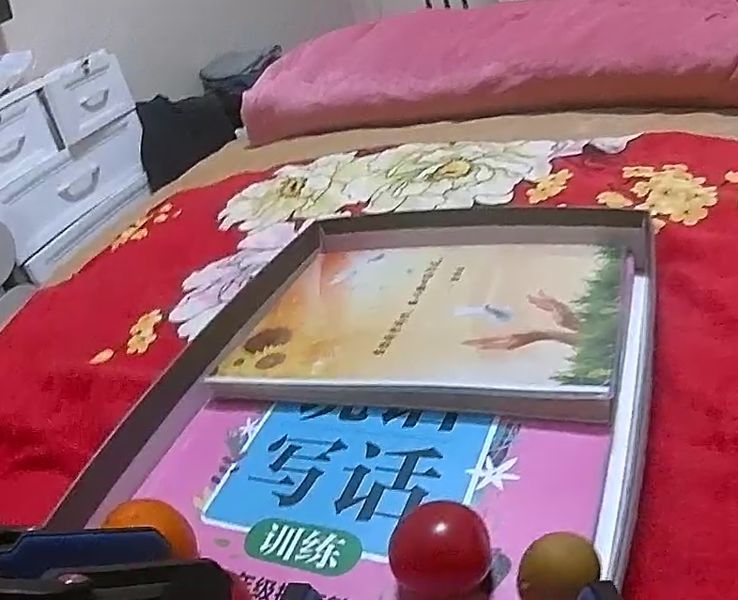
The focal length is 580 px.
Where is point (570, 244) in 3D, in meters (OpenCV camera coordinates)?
(0.117, -0.036, 0.327)

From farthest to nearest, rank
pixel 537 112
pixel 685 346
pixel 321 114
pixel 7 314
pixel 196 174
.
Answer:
pixel 7 314 → pixel 196 174 → pixel 321 114 → pixel 537 112 → pixel 685 346

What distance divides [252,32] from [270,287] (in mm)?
2544

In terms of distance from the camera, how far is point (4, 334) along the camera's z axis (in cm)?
49.8

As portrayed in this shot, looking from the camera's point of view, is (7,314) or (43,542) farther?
(7,314)

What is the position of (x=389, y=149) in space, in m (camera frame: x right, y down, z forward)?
(0.016, -0.147, 0.549)

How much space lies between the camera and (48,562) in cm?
14.3

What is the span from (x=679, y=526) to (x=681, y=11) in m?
0.721

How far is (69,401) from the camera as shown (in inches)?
14.01

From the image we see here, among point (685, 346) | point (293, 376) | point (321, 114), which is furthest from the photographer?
point (321, 114)

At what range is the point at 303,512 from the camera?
214mm

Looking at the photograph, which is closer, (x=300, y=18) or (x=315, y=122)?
(x=315, y=122)

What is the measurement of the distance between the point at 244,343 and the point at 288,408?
0.213 ft

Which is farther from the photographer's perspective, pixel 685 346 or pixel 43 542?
pixel 685 346

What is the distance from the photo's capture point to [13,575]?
13.3 cm

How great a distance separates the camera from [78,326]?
17.51 inches

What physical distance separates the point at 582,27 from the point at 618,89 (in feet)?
0.406

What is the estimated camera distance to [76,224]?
4.551 ft

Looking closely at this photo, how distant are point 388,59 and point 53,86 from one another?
1050 mm

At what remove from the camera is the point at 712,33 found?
21.82 inches

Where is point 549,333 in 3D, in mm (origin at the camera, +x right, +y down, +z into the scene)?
(82, 14, 255)

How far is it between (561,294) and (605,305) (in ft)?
0.084

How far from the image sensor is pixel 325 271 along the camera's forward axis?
0.377 metres
